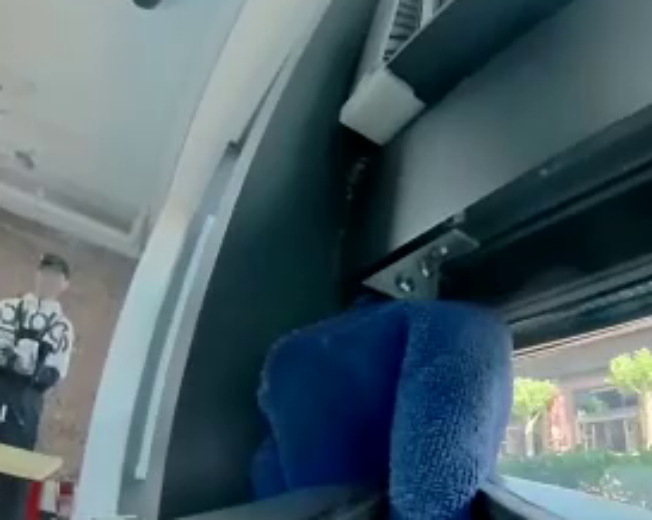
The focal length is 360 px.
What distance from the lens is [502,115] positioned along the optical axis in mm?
94

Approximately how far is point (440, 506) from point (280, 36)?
6.218 feet

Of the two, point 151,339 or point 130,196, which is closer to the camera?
point 151,339

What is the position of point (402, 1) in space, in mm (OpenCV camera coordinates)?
(38, -163, 201)

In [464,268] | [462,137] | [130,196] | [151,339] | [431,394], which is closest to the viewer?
[431,394]

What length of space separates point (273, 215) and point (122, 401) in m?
2.86

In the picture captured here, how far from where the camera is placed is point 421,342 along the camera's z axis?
9.7 cm

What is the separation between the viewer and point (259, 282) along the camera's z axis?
132 millimetres

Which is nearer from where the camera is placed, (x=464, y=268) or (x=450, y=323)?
(x=450, y=323)

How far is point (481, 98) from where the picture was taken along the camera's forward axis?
0.11 meters

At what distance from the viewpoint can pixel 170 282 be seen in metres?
2.76

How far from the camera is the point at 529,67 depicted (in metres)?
0.09

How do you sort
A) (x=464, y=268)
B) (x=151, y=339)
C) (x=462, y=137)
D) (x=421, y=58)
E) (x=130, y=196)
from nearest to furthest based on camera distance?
(x=462, y=137), (x=421, y=58), (x=464, y=268), (x=151, y=339), (x=130, y=196)

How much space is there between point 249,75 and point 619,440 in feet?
6.79

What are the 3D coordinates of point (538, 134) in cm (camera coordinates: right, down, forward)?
(5.1, -3.3, 7.7)

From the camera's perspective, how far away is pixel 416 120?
144 mm

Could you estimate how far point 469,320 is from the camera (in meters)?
0.10

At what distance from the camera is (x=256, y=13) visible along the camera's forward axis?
4.990ft

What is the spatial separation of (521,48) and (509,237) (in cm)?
7.5

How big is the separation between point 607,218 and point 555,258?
0.085ft

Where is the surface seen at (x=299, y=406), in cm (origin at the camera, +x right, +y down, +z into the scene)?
(-1.0, 4.5, 10.9)

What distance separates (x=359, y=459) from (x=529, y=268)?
9.9 centimetres
